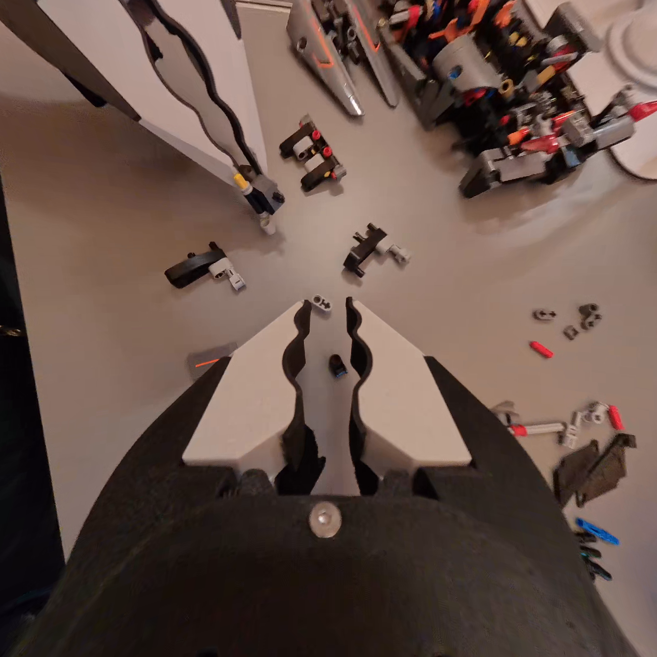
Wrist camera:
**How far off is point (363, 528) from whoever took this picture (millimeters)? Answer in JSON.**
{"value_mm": 48}

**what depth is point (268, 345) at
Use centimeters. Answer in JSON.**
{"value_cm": 9.8}

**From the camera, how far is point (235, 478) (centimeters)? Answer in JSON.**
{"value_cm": 6.3}

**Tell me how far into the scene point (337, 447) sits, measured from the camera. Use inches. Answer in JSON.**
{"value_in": 7.0}

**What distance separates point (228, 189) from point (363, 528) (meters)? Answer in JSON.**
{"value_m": 0.227}

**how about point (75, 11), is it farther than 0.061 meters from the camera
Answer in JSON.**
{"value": true}

